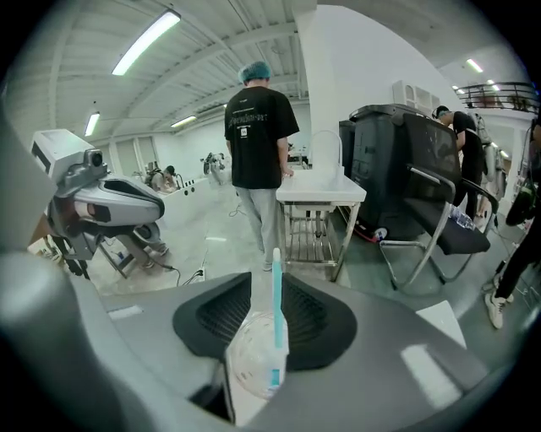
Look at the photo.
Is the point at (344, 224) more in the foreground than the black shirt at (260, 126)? no
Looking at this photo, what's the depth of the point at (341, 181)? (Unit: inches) Looks like 30.4 inches.
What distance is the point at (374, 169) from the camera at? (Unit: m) Looks like 0.750 meters.
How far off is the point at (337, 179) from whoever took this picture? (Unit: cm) Approximately 78.6 centimeters.
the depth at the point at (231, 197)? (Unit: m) Close to 3.249 meters.
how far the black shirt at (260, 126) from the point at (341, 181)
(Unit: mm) That's roughly 613 millimeters.
